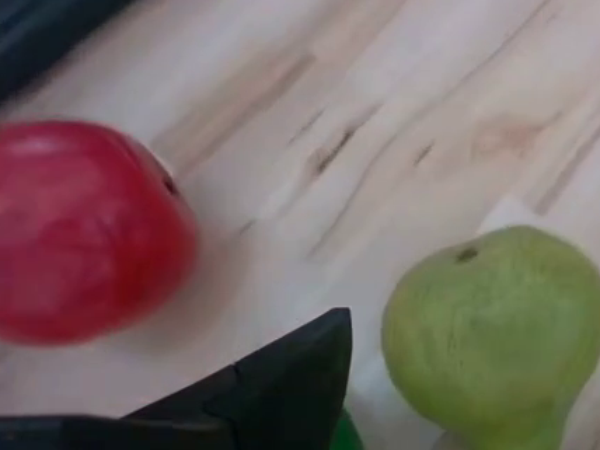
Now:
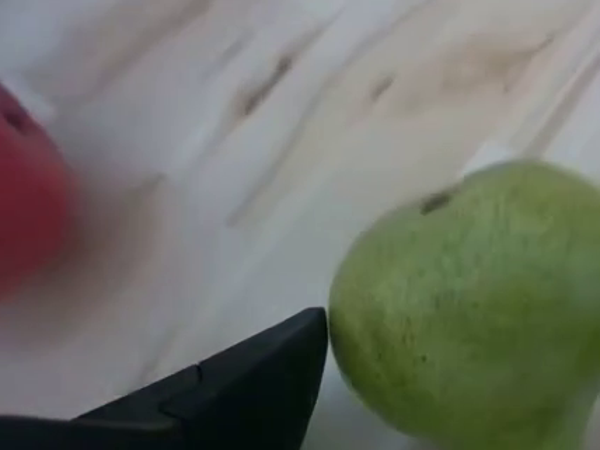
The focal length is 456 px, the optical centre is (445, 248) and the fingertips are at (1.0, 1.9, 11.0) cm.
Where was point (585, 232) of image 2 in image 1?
[572, 282]
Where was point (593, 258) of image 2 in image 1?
[577, 301]
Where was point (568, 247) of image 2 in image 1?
[560, 292]
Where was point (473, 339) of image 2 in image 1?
[491, 354]
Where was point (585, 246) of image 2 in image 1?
[571, 292]
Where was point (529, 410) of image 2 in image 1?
[531, 403]
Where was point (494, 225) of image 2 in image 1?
[513, 275]
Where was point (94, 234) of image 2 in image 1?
[205, 265]
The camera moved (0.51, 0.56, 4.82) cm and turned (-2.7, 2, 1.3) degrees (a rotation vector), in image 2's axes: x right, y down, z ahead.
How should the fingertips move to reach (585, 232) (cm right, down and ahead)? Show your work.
Same point in image 1: (572, 282)
Lens distortion: small
Without the rotation = (572, 282) rotated by (2.7, -2, -1.3) degrees = (555, 258)
Parallax in x = 555 − 585 = -30 px
Pixels from centre = 555 − 445 = 110 px
Depth = (focal length × move right − pixels from centre × move ahead) ÷ parallax = (456 × 0.51 − 110 × 4.82) ÷ (-30) = (232.56 − 530.2) ÷ (-30) = -297.64 ÷ (-30) = 9.9 cm
Right of the camera = (x − centre x) × depth ÷ focal length = (585 − 445) × 9.9 ÷ 456 = 3.0 cm
Down from the camera = (y − centre y) × depth ÷ focal length = (232 − 248) × 9.9 ÷ 456 = -0.3 cm
From the fingertips = (right, down, depth) − fingertips = (3.0, -0.3, 9.9) − (1.0, 1.9, 11.0) = (2.0, -2.2, -1.1) cm
If I closed now, would that point be between the fingertips? no
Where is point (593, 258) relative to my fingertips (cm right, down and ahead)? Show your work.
Same point in image 1: (577, 301)
Lens distortion: small
Without the rotation = (577, 301) rotated by (2.7, -2, -1.3) degrees = (560, 276)
Parallax in x = 560 − 593 = -33 px
Pixels from centre = 560 − 445 = 115 px
Depth = (focal length × move right − pixels from centre × move ahead) ÷ parallax = (456 × 0.51 − 115 × 4.82) ÷ (-33) = (232.56 − 554.3) ÷ (-33) = -321.74 ÷ (-33) = 9.7 cm
Right of the camera = (x − centre x) × depth ÷ focal length = (593 − 445) × 9.7 ÷ 456 = 3.1 cm
Down from the camera = (y − centre y) × depth ÷ focal length = (258 − 248) × 9.7 ÷ 456 = 0.2 cm
From the fingertips = (right, down, depth) − fingertips = (3.1, 0.2, 9.7) − (1.0, 1.9, 11.0) = (2.1, -1.7, -1.3) cm
If I closed now, would that point be between the fingertips? no
